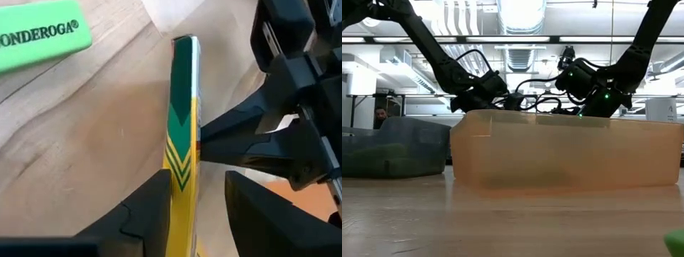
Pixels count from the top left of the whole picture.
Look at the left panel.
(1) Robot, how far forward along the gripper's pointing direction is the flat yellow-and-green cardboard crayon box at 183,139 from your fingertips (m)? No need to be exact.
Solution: 0.01 m
